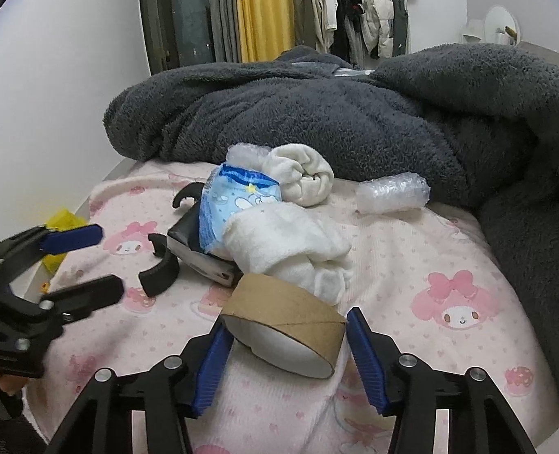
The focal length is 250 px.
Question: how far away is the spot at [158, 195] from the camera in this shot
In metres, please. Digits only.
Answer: 0.26

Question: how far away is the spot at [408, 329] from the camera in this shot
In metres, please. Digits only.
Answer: 0.12

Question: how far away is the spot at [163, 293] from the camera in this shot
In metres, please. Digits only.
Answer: 0.15

